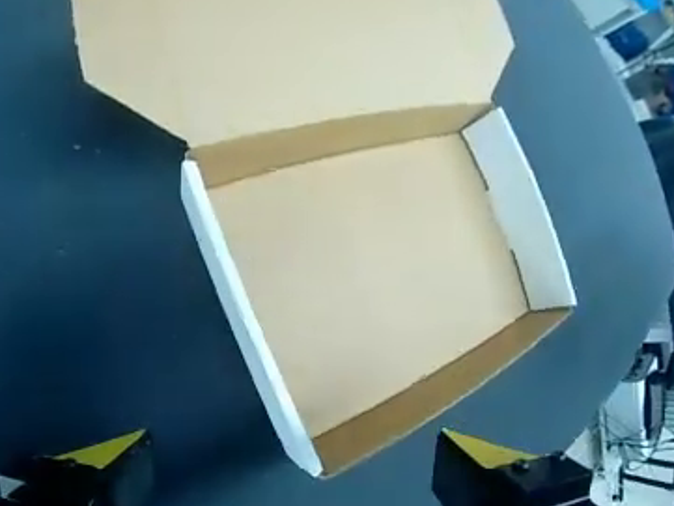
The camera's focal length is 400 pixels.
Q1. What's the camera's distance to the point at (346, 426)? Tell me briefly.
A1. The depth of the point at (346, 426) is 18.4 centimeters.

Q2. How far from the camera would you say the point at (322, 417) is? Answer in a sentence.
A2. From the viewpoint of this photo, the point at (322, 417) is 18.6 centimeters away.

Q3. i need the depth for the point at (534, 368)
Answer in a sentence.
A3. Measured from the camera, the point at (534, 368) is 25.4 centimeters away.

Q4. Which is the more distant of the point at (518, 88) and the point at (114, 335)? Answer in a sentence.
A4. Of the point at (518, 88) and the point at (114, 335), the one sitting further away is the point at (518, 88).

